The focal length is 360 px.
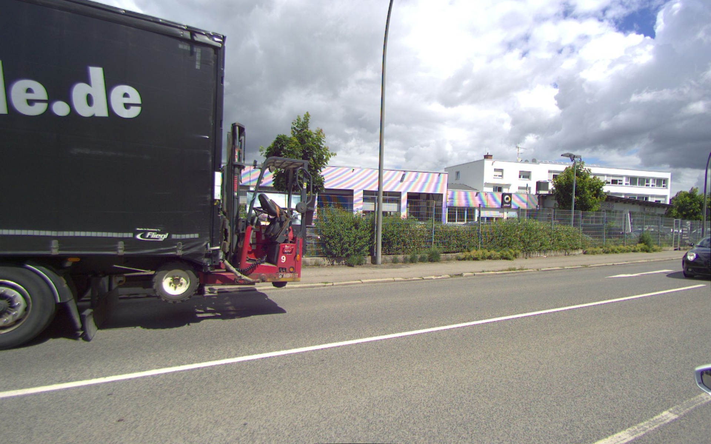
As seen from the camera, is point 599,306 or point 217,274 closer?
point 217,274

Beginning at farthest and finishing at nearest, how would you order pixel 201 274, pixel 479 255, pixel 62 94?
pixel 479 255 > pixel 201 274 > pixel 62 94

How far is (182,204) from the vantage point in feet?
15.8

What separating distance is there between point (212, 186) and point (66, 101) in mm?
1806

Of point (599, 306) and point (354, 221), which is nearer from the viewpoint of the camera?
point (599, 306)

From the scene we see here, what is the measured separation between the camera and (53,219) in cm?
423

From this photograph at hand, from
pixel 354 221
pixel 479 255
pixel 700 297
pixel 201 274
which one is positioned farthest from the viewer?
pixel 479 255

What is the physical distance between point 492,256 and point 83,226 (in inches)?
541

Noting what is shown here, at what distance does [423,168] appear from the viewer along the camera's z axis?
39.4 meters

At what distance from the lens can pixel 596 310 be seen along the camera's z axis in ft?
21.1

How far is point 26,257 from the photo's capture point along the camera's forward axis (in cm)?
433

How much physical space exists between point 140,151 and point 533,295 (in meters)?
7.56

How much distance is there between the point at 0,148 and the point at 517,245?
53.5 feet

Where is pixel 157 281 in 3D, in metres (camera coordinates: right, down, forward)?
(-2.67, 0.73, 4.85)

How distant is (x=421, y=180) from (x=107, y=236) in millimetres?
36507

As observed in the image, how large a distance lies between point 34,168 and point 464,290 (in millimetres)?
7529

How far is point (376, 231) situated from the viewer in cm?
1194

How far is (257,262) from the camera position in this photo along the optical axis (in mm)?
5561

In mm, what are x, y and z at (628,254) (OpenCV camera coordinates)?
(13510, 1423, 18196)

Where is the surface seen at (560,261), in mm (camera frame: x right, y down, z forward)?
(8030, 1383, 14499)

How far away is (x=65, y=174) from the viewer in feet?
14.0

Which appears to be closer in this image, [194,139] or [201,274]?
[194,139]

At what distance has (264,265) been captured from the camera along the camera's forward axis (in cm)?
562
